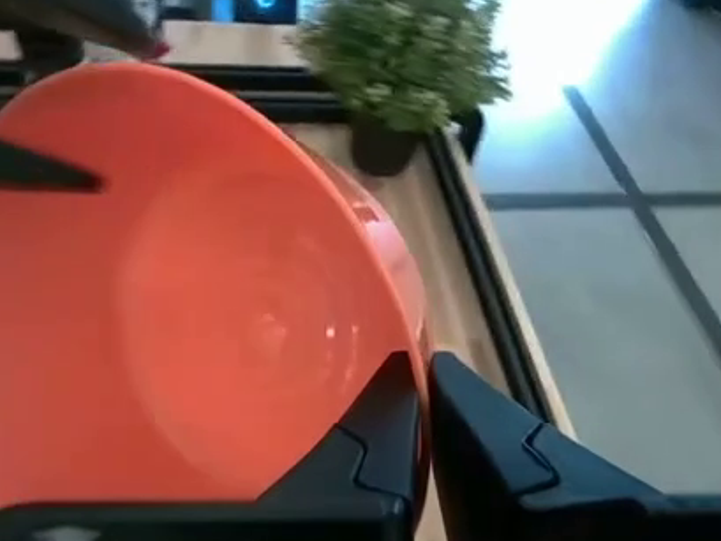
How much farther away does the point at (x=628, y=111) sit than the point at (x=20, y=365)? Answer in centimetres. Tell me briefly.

That's about 211.2 centimetres.

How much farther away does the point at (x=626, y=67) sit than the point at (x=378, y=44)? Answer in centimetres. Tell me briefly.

That's about 202.8 centimetres.

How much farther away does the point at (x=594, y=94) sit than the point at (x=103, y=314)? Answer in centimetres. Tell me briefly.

That's about 214.1 centimetres.

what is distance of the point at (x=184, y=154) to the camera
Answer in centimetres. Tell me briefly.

I'd say 13.6 centimetres.

